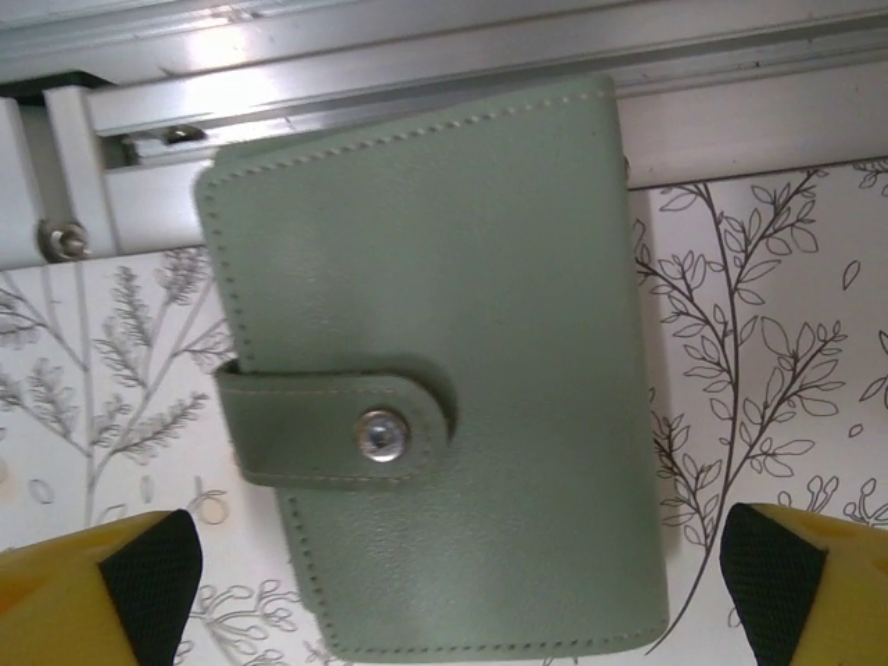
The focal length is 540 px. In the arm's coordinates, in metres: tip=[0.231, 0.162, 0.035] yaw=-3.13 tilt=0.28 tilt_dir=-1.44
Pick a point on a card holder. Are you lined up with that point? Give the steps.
Card holder: at (432, 375)
Going straight down, the gripper lands at: (460, 510)
Gap right in the image ~ -0.005 m
Gap up in the image ~ 0.026 m
Image right, in the arm's axes = (cos(yaw), sin(yaw)) = (cos(-3.13), sin(-3.13)) = (-1.000, -0.012)
Image up, in the arm's axes = (-sin(yaw), cos(yaw)) = (0.012, -1.000)
Move = gap right * image right + gap up * image up = -0.005 * (-1.000, -0.012) + 0.026 * (0.012, -1.000) = (0.005, -0.026) m
Target = tip + move = (0.231, 0.162) + (0.005, -0.026) = (0.236, 0.136) m
Distance to move = sqrt(0.005**2 + (-0.026)**2) = 0.026 m
Lined up (within 0.02 m)? 0.026 >= 0.02, so no
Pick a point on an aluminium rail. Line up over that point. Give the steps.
Aluminium rail: at (749, 133)
Going straight down, the gripper lands at: (460, 510)
Gap right in the image ~ 0.057 m
Gap up in the image ~ 0.069 m
Image right, in the arm's axes = (cos(yaw), sin(yaw)) = (cos(-3.13), sin(-3.13)) = (-1.000, -0.012)
Image up, in the arm's axes = (-sin(yaw), cos(yaw)) = (0.012, -1.000)
Move = gap right * image right + gap up * image up = 0.057 * (-1.000, -0.012) + 0.069 * (0.012, -1.000) = (-0.056, -0.070) m
Target = tip + move = (0.231, 0.162) + (-0.056, -0.070) = (0.175, 0.092) m
Distance to move = sqrt((-0.056)**2 + (-0.070)**2) = 0.090 m
Lined up to begin with (within 0.02 m)? 0.090 >= 0.02, so no
